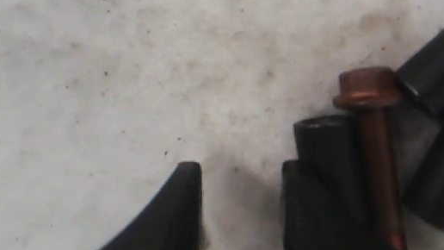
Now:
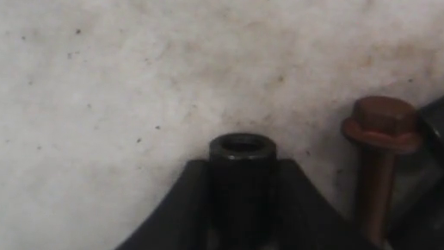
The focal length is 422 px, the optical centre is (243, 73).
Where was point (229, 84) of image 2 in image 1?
[229, 88]
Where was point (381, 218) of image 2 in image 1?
[388, 178]
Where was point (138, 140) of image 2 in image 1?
[166, 153]
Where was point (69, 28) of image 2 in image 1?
[99, 72]
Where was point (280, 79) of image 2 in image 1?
[270, 75]
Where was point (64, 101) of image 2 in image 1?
[104, 131]
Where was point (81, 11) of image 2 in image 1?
[105, 57]
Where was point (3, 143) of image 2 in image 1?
[64, 176]
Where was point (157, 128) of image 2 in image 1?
[179, 139]
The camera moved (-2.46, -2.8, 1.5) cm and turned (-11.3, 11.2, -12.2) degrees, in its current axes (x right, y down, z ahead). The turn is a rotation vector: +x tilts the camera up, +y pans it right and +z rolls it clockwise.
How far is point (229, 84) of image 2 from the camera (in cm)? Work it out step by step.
Same point in image 1: (229, 88)
Lens distortion: small
Without the rotation = (229, 88) rotated by (11.3, -11.2, 12.2) degrees = (151, -9)
Disparity in y = -9 - 84 = -93 px
Pixels from centre = -9 - 73 = -82 px
Depth = (focal length × move down - pixels from centre × move ahead) / disparity = (422 × (-2.8) - (-82) × 1.5) / (-93) = (-1181.6 - (-123)) / (-93) = -1058.6 / (-93) = 11.4 cm
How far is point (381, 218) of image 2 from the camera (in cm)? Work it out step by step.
Same point in image 1: (388, 178)
Lens distortion: small
Without the rotation = (388, 178) rotated by (11.3, -11.2, 12.2) degrees = (283, 108)
Disparity in y = 108 - 218 = -110 px
Pixels from centre = 108 - 73 = 35 px
Depth = (focal length × move down - pixels from centre × move ahead) / disparity = (422 × (-2.8) - 35 × 1.5) / (-110) = (-1181.6 - 52.5) / (-110) = -1234.1 / (-110) = 11.2 cm
